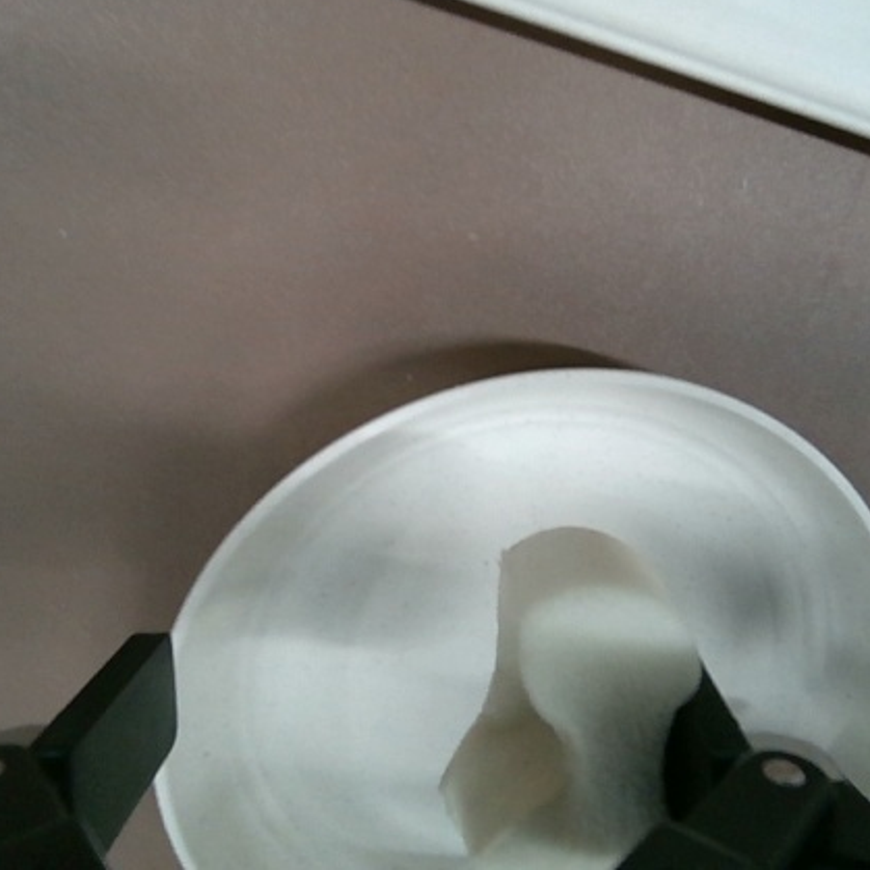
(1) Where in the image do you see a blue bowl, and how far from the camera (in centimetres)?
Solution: Blue bowl not found
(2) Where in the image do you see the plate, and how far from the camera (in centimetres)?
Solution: (372, 538), 19 cm
